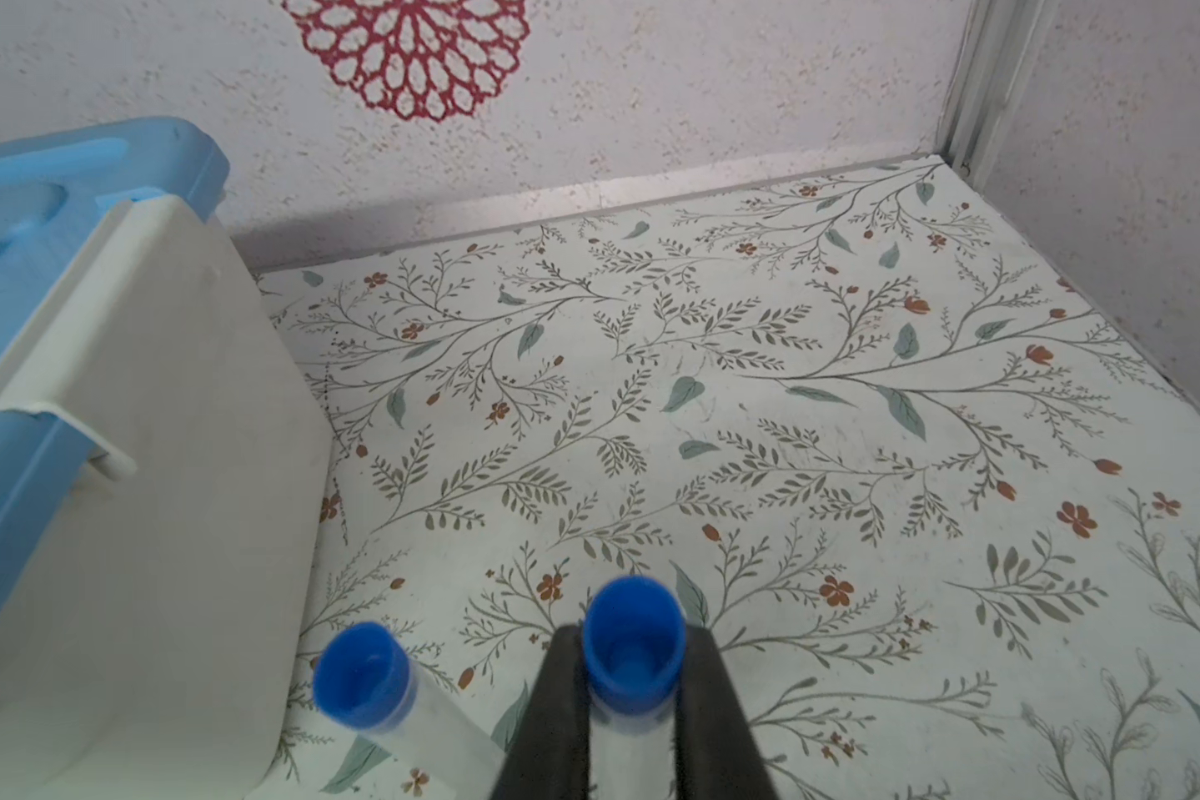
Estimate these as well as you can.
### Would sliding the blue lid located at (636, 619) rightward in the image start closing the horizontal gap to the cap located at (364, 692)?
no

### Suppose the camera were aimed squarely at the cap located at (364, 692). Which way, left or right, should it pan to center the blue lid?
right

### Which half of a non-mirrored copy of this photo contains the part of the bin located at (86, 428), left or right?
left

